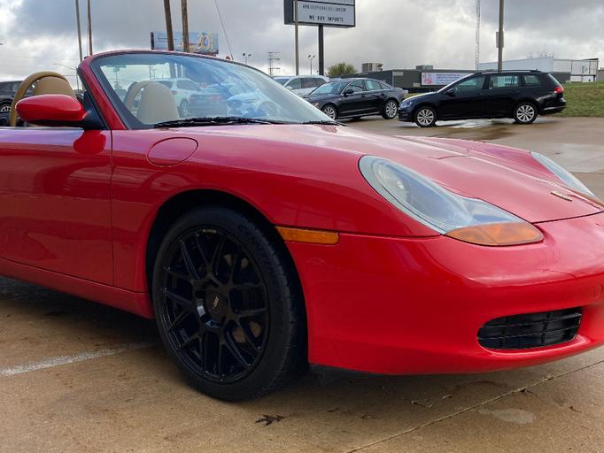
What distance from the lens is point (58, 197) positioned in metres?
2.98

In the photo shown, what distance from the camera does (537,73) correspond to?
18636 millimetres

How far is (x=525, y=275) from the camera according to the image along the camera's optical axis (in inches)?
82.5

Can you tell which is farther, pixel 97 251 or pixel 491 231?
pixel 97 251

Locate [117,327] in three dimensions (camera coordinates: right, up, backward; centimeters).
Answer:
(-93, -51, -344)

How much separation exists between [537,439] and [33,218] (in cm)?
229

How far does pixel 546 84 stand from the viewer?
18.5 meters

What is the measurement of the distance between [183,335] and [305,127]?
3.42ft

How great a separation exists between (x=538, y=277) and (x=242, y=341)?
3.30 feet

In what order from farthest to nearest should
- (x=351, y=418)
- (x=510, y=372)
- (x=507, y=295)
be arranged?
1. (x=510, y=372)
2. (x=351, y=418)
3. (x=507, y=295)

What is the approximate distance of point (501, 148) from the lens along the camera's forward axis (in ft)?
11.2

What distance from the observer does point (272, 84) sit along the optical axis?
3.69 meters

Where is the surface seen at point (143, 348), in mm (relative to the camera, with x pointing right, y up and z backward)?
(-724, -558, -3138)

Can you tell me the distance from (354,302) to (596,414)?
1.04 meters

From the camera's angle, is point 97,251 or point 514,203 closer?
point 514,203

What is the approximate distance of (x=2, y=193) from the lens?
3282 mm

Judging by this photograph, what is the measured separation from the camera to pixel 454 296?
2.05m

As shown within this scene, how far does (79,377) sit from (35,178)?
94 cm

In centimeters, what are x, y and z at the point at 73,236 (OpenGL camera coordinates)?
(-99, -4, -295)

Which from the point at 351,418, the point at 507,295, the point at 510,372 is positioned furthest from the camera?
the point at 510,372

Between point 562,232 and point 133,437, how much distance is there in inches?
61.7

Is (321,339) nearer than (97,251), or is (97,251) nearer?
(321,339)

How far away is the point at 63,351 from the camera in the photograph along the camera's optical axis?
3.08 meters
